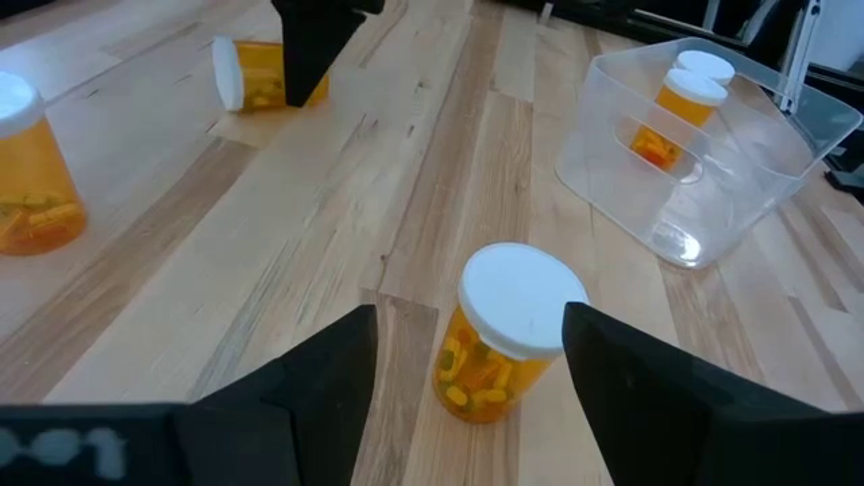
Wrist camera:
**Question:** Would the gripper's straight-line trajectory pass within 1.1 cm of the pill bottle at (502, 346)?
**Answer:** No

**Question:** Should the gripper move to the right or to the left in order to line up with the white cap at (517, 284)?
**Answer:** Right

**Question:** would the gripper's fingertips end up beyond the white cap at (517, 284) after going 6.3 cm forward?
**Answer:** Yes

